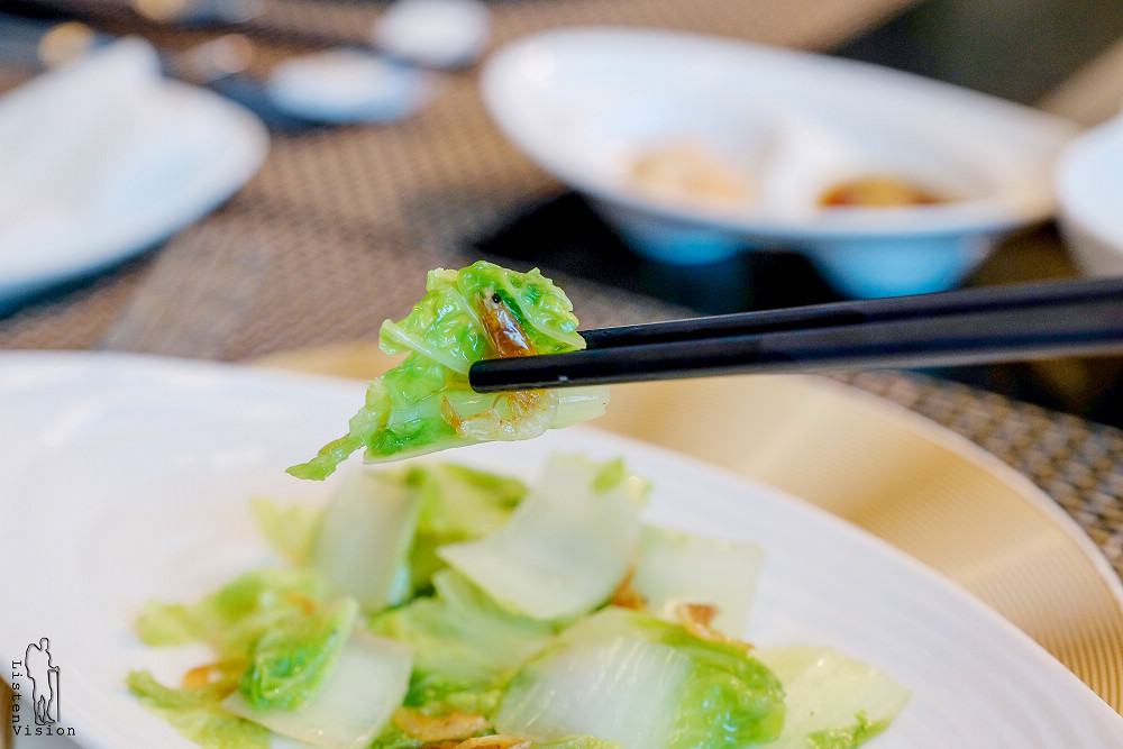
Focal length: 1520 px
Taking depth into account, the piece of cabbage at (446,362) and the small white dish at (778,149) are 230 millimeters apart.
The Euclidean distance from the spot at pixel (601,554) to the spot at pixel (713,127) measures 232 millimeters.
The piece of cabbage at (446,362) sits 239 millimeters from the camera.
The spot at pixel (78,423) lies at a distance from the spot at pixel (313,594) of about 59 millimeters.
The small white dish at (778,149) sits 444 millimeters from the camera.
